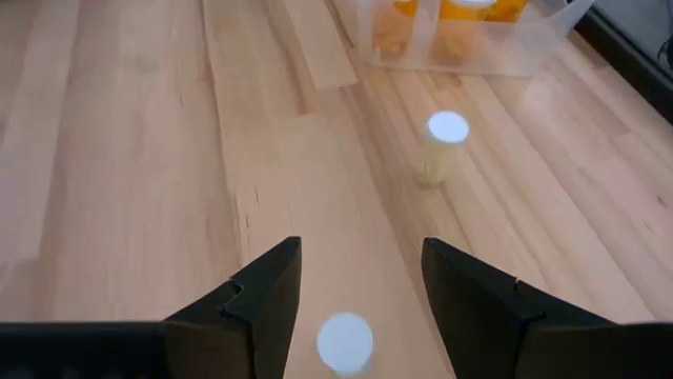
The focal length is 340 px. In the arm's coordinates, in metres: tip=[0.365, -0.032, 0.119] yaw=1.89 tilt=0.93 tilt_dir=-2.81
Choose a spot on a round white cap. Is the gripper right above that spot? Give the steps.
Round white cap: at (447, 124)
Spot straight below the gripper: (353, 328)
Offset right in the image ≈ 0.063 m
Offset up in the image ≈ 0.114 m
Image right, in the arm's axes = (cos(yaw), sin(yaw)) = (cos(1.89), sin(1.89)) = (-0.314, 0.949)
Image up, in the arm's axes = (-sin(yaw), cos(yaw)) = (-0.949, -0.314)
Move = offset right * image right + offset up * image up = 0.063 * (-0.314, 0.949) + 0.114 * (-0.949, -0.314) = (-0.128, 0.024) m
New position = tip + move = (0.365, -0.032) + (-0.128, 0.024) = (0.237, -0.008) m
Distance to move = sqrt((-0.128)^2 + 0.024^2) = 0.130 m
Lined up (within 0.02 m)? 0.130 >= 0.02, so no
